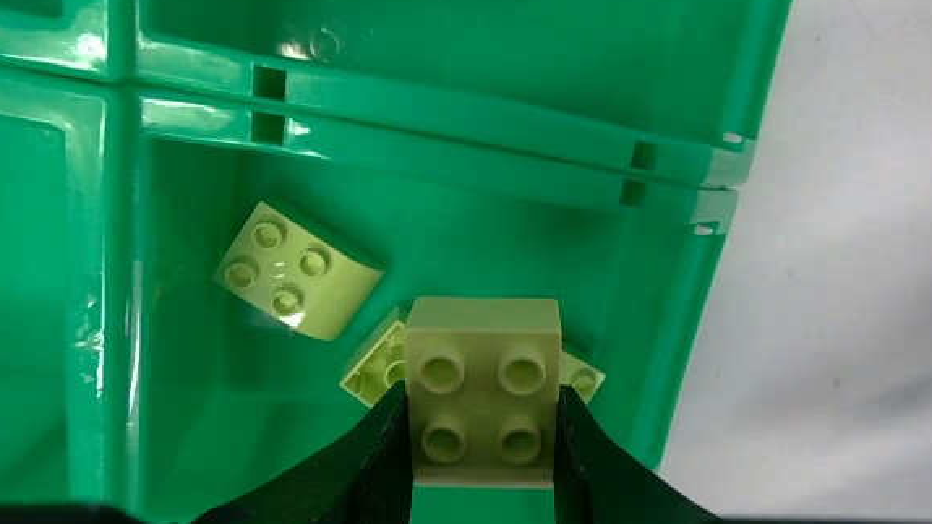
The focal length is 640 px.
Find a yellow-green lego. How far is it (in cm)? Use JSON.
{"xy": [480, 354], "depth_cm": 12.6}
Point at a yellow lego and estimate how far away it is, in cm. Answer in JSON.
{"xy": [376, 369], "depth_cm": 22.2}
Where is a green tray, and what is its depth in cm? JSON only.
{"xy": [156, 398], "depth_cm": 16.5}
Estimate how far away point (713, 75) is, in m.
0.197
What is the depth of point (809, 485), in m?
0.305
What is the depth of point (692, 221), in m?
0.167
